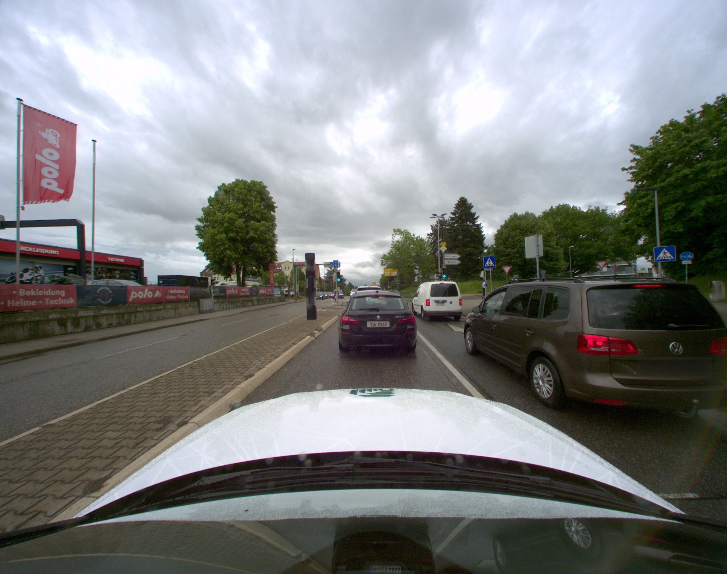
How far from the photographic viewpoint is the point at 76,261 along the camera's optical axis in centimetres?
2715

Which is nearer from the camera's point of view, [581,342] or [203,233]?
[581,342]

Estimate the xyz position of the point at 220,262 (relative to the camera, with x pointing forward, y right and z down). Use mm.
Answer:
(38764, -21042, -3242)

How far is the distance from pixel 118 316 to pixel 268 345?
1208 cm

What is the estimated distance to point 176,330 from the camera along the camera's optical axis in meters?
12.1

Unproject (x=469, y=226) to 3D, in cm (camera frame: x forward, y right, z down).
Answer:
(5816, 2161, -1235)

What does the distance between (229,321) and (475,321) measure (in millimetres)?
13483

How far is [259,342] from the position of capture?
708 cm

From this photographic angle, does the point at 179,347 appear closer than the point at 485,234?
Yes

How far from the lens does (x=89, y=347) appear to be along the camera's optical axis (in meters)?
8.69

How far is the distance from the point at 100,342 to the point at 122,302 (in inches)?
203

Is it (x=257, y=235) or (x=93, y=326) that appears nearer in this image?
(x=93, y=326)

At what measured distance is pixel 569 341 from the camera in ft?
10.2

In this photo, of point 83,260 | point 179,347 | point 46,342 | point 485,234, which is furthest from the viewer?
point 485,234

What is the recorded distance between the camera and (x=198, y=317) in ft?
59.3

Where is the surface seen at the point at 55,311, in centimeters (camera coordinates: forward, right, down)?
(1093, -1256, 105)

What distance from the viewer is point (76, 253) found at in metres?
27.1

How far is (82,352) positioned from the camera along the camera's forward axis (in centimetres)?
801

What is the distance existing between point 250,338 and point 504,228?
5635 centimetres

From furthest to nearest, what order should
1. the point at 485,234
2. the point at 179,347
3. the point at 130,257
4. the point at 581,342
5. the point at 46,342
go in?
1. the point at 485,234
2. the point at 130,257
3. the point at 46,342
4. the point at 179,347
5. the point at 581,342

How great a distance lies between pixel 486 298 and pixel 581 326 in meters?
2.62

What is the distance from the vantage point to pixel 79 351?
8172 millimetres

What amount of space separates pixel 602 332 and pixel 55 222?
42652 mm
